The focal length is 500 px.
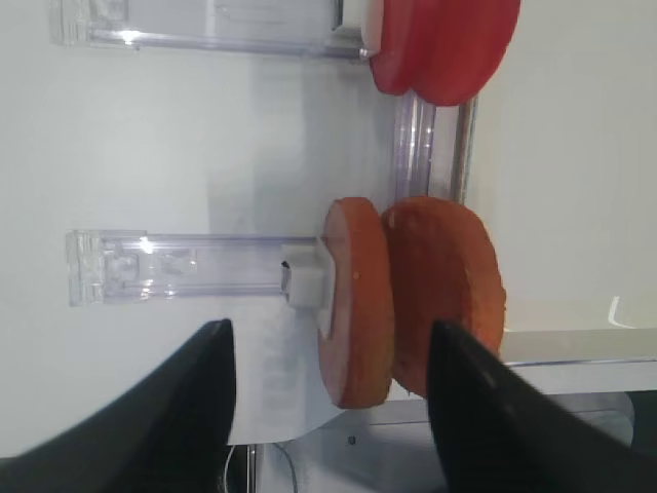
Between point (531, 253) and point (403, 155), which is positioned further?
point (531, 253)

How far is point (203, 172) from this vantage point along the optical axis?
0.861 feet

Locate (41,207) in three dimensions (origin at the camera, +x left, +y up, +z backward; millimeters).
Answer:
(144, 8, -253)

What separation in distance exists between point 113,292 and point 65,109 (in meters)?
0.10

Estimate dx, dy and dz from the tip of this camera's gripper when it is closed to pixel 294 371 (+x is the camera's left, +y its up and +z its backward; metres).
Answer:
(0.022, -0.059, -0.175)

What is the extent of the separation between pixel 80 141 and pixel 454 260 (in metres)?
0.19

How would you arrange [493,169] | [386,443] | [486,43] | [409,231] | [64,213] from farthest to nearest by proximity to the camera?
[386,443] → [493,169] → [64,213] → [409,231] → [486,43]

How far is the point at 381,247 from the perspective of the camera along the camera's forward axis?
0.639 ft

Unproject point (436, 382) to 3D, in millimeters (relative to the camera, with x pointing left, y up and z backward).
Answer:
(-24, -35, -111)

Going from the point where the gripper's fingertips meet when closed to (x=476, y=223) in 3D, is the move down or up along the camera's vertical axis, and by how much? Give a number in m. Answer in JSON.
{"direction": "up", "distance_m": 0.028}

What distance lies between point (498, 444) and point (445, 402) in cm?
2.8

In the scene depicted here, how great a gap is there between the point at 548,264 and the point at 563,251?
1.2cm

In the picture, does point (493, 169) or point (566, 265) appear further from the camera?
point (566, 265)

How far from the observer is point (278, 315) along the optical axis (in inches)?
11.29

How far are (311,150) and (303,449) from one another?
0.39 metres

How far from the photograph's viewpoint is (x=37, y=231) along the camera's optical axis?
255mm

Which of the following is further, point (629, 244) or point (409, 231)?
point (629, 244)

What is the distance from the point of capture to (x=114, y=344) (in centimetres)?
27.4

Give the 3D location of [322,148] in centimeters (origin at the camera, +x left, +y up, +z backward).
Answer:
(0.4, 4.0, -27.0)

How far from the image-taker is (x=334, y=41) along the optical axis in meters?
0.26

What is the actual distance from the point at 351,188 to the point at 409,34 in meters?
0.10

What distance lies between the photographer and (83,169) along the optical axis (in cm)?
25.3

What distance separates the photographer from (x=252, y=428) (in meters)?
0.30

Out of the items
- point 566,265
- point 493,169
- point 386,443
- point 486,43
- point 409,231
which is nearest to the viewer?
point 486,43

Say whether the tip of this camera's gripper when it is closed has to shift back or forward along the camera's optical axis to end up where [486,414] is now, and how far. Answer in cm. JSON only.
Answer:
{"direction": "back", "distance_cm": 3.8}

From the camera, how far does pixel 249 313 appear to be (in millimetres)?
284

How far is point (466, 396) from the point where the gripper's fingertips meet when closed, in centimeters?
3.7
